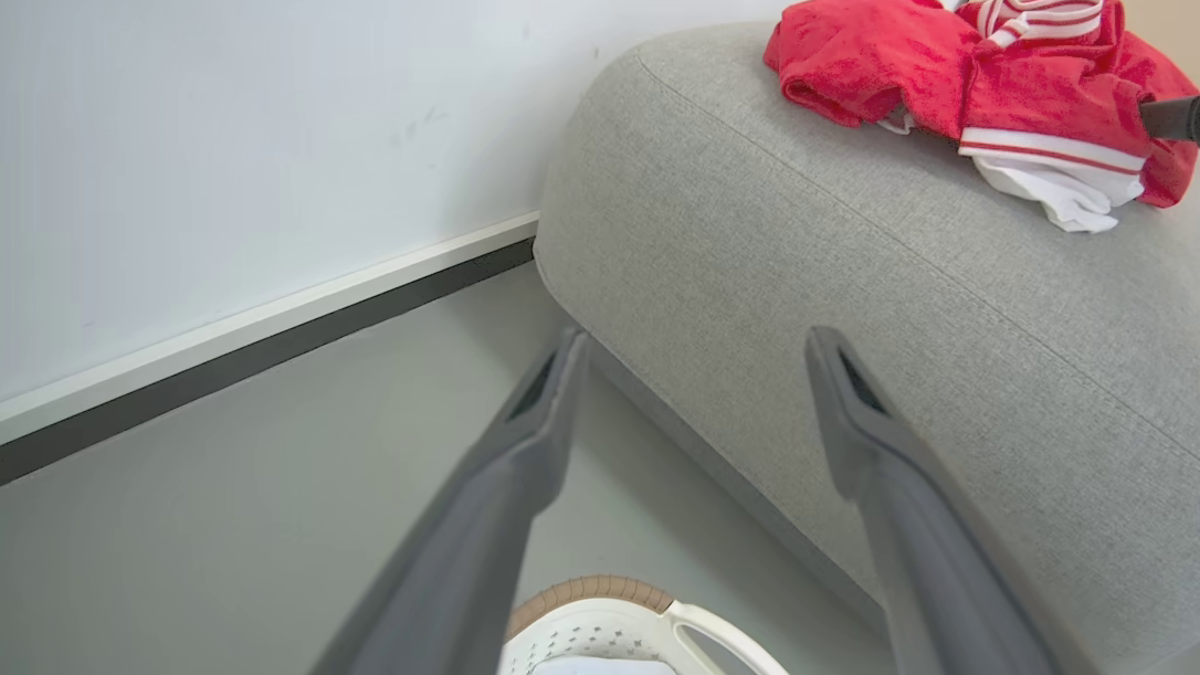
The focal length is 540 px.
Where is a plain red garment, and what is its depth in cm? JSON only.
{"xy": [866, 49], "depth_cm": 32.6}
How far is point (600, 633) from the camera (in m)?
0.325
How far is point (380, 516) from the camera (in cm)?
41.9
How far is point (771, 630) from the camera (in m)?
0.456
